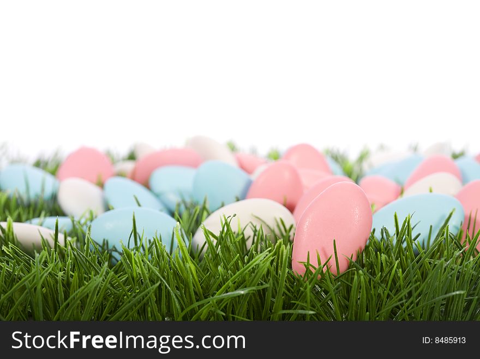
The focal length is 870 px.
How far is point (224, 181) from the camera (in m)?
0.319
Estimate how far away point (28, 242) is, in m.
0.264
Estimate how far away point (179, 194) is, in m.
0.333
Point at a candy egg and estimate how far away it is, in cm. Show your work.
Pixel: (246, 219)
Edge pixels: (197, 230), (288, 211)
Apparent span = sqrt((288 - 197)^2 + (230 - 211)^2) = 93 px
True span: about 2.9 cm
Depth = focal length * true span / apparent span = 870 * 2.9 / 93 = 27.1 cm
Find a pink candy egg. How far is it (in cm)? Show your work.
Pixel: (331, 225)
Edge pixels: (299, 272), (361, 189)
Apparent span = sqrt((361 - 299)^2 + (272 - 189)^2) = 104 px
True span: about 2.8 cm
Depth = focal length * true span / apparent span = 870 * 2.8 / 104 = 23.4 cm
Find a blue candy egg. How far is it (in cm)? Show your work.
Pixel: (420, 215)
Edge pixels: (373, 219), (462, 211)
Apparent span = sqrt((462 - 373)^2 + (219 - 211)^2) = 89 px
True span: about 2.7 cm
Depth = focal length * true span / apparent span = 870 * 2.7 / 89 = 26.4 cm
